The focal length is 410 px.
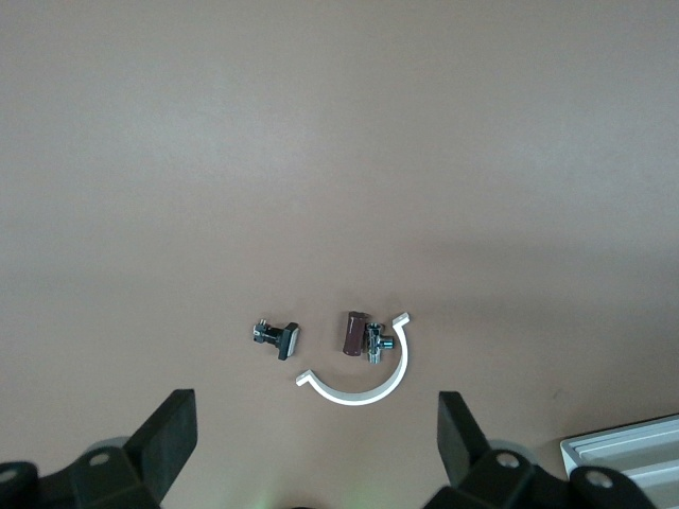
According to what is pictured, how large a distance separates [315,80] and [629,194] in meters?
0.473

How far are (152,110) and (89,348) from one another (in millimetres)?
386

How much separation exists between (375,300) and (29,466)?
0.538m

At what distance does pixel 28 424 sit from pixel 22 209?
360 mm

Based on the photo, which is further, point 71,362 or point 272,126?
point 71,362

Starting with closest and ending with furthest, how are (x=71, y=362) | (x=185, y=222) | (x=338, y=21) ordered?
(x=338, y=21) < (x=185, y=222) < (x=71, y=362)

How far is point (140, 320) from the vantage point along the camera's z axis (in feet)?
2.108

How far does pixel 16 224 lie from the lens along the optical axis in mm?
621

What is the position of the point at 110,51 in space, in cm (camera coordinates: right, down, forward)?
(-32.5, -29.1, 57.1)

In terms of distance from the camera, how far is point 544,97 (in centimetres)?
56.1

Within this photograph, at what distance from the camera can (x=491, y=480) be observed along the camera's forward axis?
9.7 cm

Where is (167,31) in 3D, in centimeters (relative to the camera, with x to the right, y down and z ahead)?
(-24.3, -31.6, 56.4)

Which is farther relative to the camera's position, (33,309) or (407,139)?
(33,309)

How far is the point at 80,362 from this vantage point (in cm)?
65.8

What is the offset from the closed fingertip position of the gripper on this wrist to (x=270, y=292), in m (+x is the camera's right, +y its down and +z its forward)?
(-0.101, -0.012, 0.462)

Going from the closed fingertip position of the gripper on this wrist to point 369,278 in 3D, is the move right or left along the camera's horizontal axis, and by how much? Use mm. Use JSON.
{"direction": "right", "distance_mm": 50}

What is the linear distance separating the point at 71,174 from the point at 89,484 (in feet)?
2.099

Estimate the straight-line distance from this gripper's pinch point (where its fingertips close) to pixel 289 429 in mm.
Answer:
552

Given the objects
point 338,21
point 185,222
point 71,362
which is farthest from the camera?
point 71,362

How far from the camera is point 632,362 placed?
626 millimetres

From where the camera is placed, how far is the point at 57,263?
63.0cm

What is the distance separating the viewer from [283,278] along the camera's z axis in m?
0.622

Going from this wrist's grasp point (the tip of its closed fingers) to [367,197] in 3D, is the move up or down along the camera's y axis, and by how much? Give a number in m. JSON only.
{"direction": "up", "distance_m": 0.151}

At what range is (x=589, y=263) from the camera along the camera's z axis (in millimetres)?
600

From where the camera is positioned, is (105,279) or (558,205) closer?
(558,205)

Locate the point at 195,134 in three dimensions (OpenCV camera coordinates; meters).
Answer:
(-0.211, -0.179, 0.588)

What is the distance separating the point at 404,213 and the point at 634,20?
0.392 m
